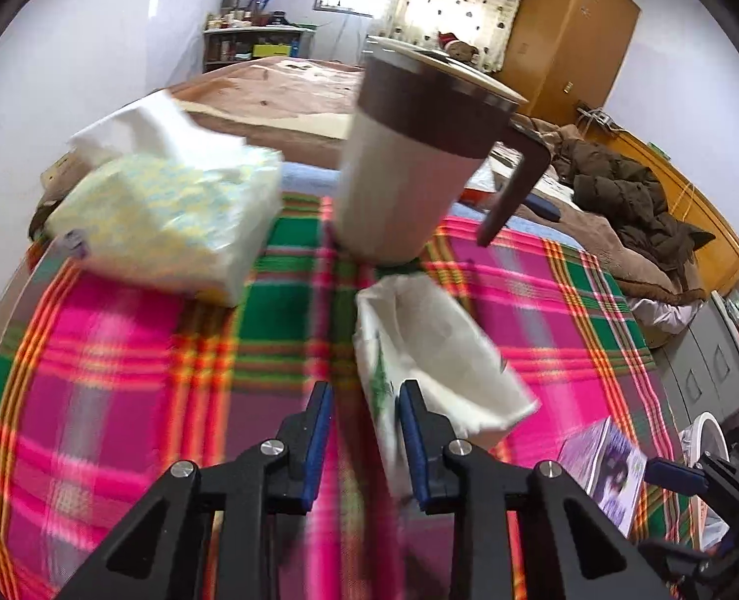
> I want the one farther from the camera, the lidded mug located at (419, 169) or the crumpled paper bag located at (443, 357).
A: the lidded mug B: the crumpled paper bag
A
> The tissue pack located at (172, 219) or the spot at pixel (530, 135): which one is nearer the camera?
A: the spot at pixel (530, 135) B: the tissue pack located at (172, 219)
B
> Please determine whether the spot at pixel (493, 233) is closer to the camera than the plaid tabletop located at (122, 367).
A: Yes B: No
B
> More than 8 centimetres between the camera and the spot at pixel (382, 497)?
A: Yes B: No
A
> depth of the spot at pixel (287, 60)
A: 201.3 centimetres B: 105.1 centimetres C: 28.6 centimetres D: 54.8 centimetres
B
